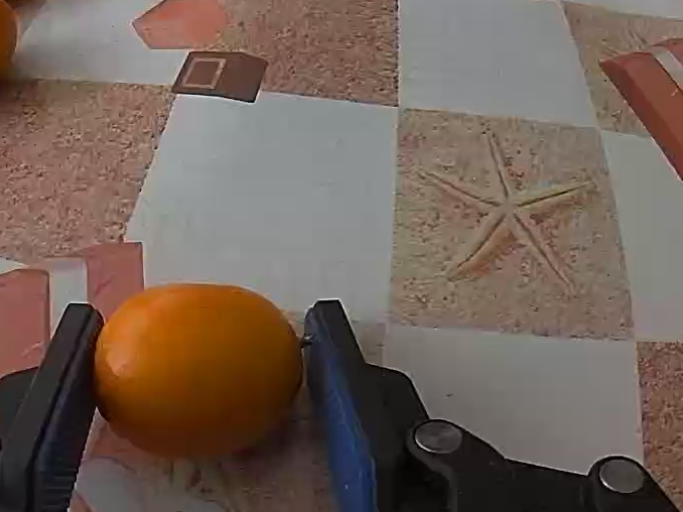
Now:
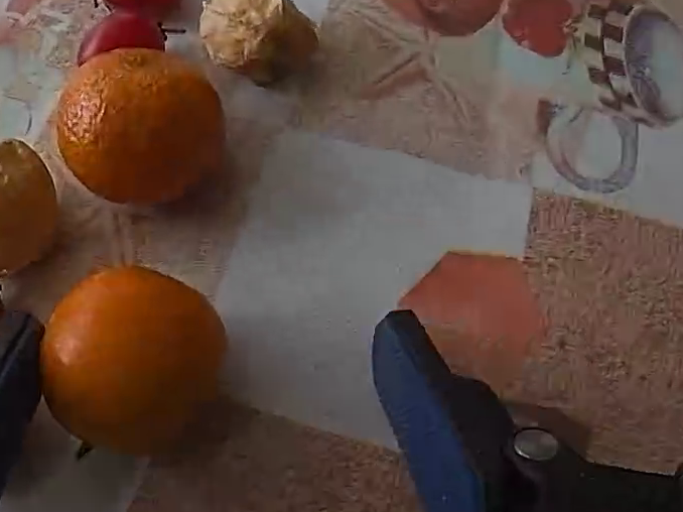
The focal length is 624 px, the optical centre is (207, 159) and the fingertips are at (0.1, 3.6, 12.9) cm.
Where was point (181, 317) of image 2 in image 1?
out of view
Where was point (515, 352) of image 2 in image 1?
[208, 32]
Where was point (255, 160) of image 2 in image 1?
out of view
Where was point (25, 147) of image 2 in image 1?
out of view
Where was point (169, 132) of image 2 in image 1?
out of view
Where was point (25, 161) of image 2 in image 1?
out of view
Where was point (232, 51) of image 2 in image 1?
out of view
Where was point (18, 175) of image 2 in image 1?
out of view
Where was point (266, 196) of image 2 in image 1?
out of view
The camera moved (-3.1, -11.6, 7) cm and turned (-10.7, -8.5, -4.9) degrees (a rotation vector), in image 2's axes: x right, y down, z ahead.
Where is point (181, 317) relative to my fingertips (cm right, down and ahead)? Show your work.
In image 1: out of view, so can't triangulate
Estimated depth ≈ 10.6 cm
Right of the camera = (x - centre x) × depth / focal length = (181 - 207) × 10.6 / 624 = -0.4 cm
Down from the camera = (y - centre y) × depth / focal length = (317 - 159) × 10.6 / 624 = 2.7 cm
Offset = (right, down, depth) - fingertips = (-0.4, 2.7, 10.6) - (0.1, 3.6, 12.9) = (-0.5, -0.9, -2.3) cm
If I closed now, would that point be between the fingertips? maybe
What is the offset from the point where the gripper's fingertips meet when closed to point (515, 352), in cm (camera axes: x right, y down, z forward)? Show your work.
In image 1: (208, 32)
Lens distortion: large, but it has little effect on this depth
Corrected for the turn = (208, 32) rotated by (10.7, 8.5, 4.9) degrees = (321, -94)
Parallax in y = -94 - 352 = -446 px
Pixels from centre = -94 - 159 = -253 px
Depth = (focal length × move down - pixels from centre × move ahead) / parallax = (624 × (-11.6) - (-253) × 7) / (-446) = (-7238.4 - (-1771)) / (-446) = -5467.4 / (-446) = 12.3 cm
Right of the camera ≈ 6.9 cm
Down from the camera ≈ 4.3 cm
Offset = (right, down, depth) - fingertips = (6.9, 4.3, 12.3) - (0.1, 3.6, 12.9) = (6.8, 0.7, -0.6) cm
If I closed now, would that point be between the fingertips? no
